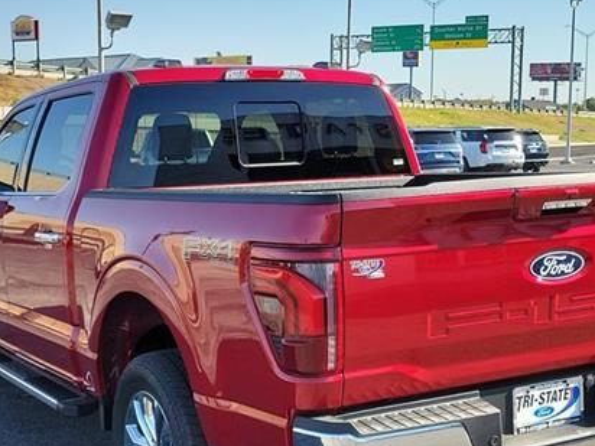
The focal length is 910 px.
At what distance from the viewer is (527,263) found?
3183mm

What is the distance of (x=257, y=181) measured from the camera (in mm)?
4829

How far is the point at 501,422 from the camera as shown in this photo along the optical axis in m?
3.12

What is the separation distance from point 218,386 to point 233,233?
556mm

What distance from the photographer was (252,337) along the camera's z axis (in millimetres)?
3000

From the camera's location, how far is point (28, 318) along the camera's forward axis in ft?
16.4

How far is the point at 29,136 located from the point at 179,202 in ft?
7.41

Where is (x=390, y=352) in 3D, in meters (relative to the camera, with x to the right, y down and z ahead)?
(0.31, 0.43, 2.96)

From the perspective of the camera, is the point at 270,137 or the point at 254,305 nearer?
the point at 254,305

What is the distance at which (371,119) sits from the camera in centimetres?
534

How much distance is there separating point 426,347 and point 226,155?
2.06 metres

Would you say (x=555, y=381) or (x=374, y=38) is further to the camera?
(x=374, y=38)

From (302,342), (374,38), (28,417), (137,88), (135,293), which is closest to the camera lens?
(302,342)

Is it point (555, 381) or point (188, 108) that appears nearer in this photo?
point (555, 381)

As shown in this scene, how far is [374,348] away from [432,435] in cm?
34

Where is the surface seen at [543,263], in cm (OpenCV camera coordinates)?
(88, 14, 322)

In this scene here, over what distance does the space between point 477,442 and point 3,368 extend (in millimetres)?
3193

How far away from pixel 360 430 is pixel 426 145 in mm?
23581

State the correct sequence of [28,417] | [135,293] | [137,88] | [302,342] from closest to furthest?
1. [302,342]
2. [135,293]
3. [137,88]
4. [28,417]

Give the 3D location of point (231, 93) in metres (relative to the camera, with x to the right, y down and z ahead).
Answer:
(-0.35, -0.68, 4.84)

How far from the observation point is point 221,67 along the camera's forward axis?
16.1 ft

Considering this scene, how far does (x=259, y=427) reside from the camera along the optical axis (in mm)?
3039

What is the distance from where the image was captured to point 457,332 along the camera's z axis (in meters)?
3.09
